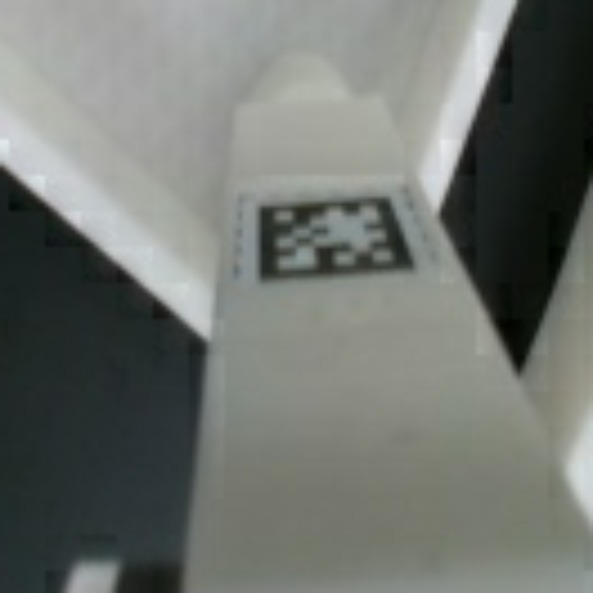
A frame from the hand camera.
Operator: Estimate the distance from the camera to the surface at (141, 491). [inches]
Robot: 7.8
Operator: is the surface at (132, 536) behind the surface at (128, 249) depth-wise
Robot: yes
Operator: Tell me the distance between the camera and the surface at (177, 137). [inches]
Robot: 7.0
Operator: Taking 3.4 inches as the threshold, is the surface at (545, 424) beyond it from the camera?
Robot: yes
